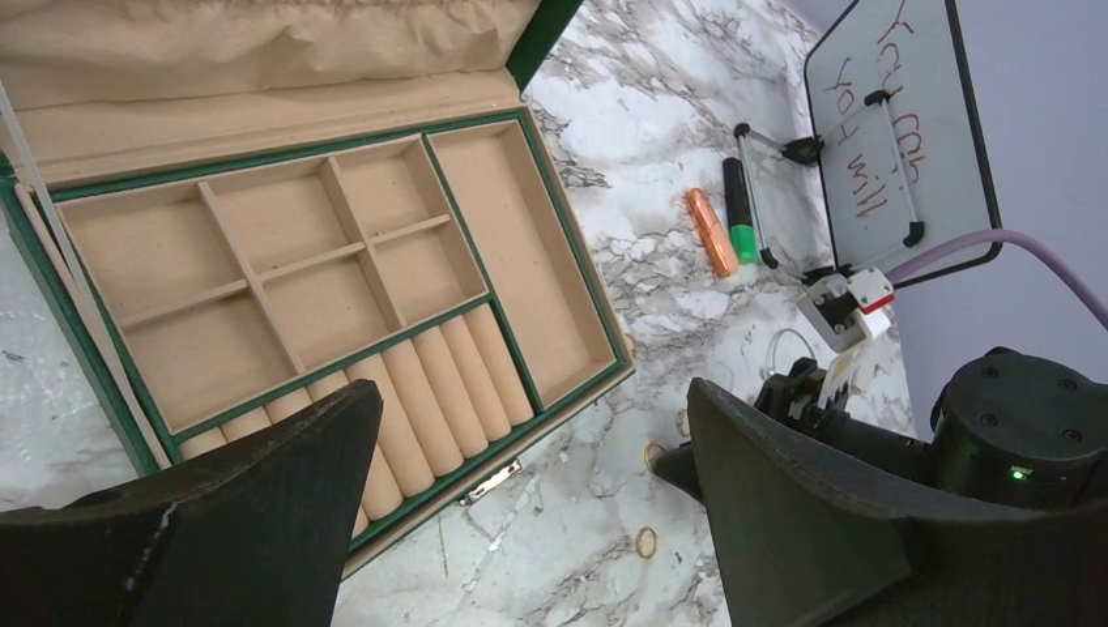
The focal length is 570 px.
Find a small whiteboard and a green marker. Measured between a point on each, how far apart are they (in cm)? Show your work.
Small whiteboard: at (890, 48), depth ≈ 52.8 cm
Green marker: at (740, 225), depth ≈ 53.6 cm
Difference in the image plane ≈ 21.8 cm
Depth difference = 53.6 − 52.8 = 0.8 cm
Distance = √(difference in the image plane² + depth difference²) = √(21.8² + 0.8²) = 21.8 cm
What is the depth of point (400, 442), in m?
0.240
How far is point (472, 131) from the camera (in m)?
0.295
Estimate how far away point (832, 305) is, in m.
0.315
